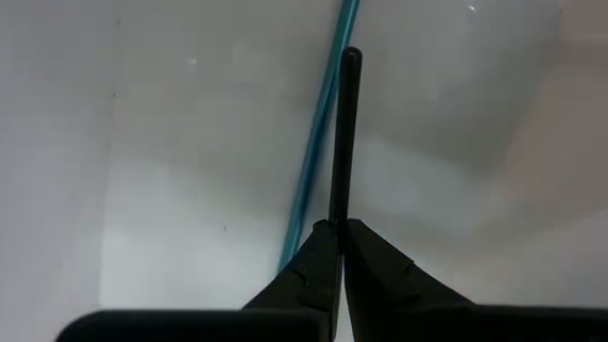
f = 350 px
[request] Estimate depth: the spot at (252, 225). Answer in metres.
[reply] 0.128 m from the camera.
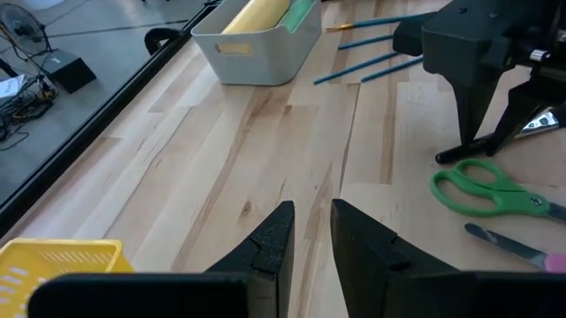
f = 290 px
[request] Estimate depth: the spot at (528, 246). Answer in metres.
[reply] 0.197 m from the camera.
